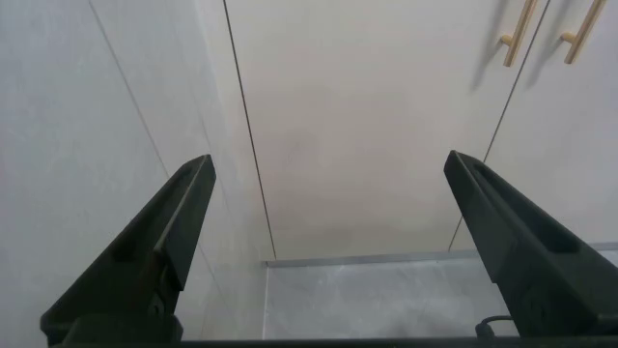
Prompt: closer to camera: point (5, 195) or point (374, 61)?
(A) point (374, 61)
(B) point (5, 195)
Response: (B) point (5, 195)

Prompt: closer to camera: point (385, 291) or point (129, 140)?
(A) point (129, 140)
(B) point (385, 291)
Response: (A) point (129, 140)

Prompt: closer to camera: point (395, 324) or point (209, 23)?
(A) point (209, 23)
(B) point (395, 324)
Response: (A) point (209, 23)

Prompt: How far is point (435, 153) from where the picture was taken?
(A) 20.8 inches
(B) 7.2 inches
(C) 12.2 inches
(D) 35.4 inches
Response: (A) 20.8 inches

Prompt: So how far is point (395, 324) from point (5, 195)?
(A) 28.3 inches
(B) 13.0 inches
Response: (A) 28.3 inches

